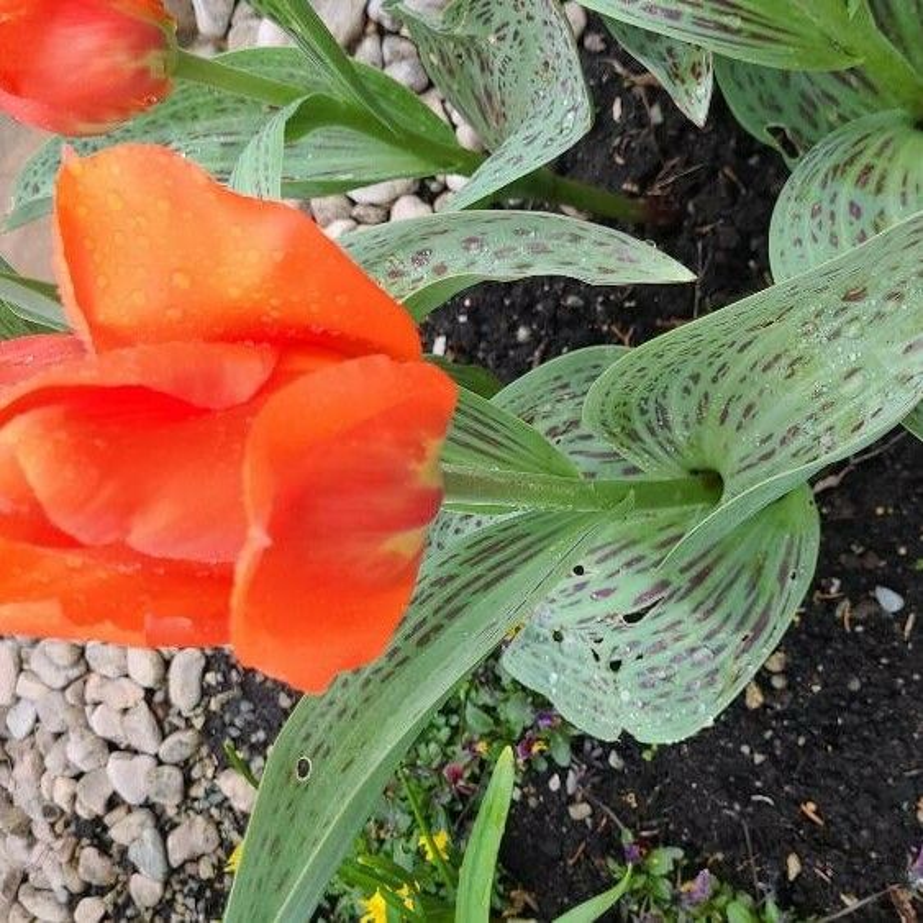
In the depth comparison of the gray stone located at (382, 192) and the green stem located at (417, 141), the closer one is the green stem.
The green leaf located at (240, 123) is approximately 0.04 m in width.
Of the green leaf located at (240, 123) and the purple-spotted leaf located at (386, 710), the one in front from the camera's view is the purple-spotted leaf.
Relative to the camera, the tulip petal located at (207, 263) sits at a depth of 0.31 m.
